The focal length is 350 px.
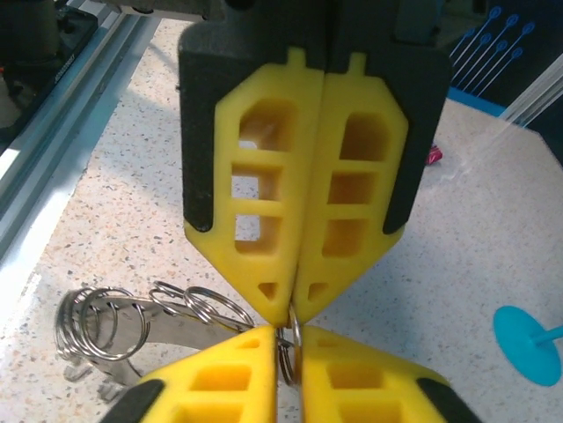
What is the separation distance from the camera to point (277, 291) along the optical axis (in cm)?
8.3

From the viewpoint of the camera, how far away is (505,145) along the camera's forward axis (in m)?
0.585

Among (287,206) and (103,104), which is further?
(103,104)

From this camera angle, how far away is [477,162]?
0.512 m

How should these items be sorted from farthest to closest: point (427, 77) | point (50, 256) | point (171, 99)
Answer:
point (171, 99) > point (50, 256) > point (427, 77)

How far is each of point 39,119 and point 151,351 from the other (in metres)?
0.220

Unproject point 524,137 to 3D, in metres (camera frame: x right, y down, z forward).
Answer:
(0.452, -0.144, 0.637)

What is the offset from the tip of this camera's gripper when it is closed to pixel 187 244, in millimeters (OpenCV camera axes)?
(-75, -12, 172)

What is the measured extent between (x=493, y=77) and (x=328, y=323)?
2.129ft

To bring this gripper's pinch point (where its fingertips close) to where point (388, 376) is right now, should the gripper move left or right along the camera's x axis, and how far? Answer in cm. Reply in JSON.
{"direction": "right", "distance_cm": 1.9}

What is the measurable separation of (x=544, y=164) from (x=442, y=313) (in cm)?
45.6

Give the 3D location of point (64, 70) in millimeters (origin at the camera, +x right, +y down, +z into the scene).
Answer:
(-209, -138, 326)

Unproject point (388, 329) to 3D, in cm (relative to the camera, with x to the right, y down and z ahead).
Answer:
(8.7, 9.4, 28.4)

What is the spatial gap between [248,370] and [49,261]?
212mm

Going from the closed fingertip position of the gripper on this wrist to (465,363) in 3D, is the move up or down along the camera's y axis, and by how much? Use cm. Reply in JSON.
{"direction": "down", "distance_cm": 9.2}

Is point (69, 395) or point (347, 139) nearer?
point (347, 139)

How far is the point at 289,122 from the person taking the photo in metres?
0.069

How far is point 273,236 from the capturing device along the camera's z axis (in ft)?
0.261

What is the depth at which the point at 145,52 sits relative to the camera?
387mm

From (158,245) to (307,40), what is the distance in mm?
223

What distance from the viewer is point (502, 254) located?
0.401 meters

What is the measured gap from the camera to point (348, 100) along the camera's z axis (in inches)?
2.70

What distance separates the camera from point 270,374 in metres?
0.066

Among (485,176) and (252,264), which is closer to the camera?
(252,264)

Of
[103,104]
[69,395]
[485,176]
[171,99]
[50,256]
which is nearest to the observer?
[69,395]

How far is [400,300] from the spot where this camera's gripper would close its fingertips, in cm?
24.1

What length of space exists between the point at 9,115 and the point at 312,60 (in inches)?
12.05
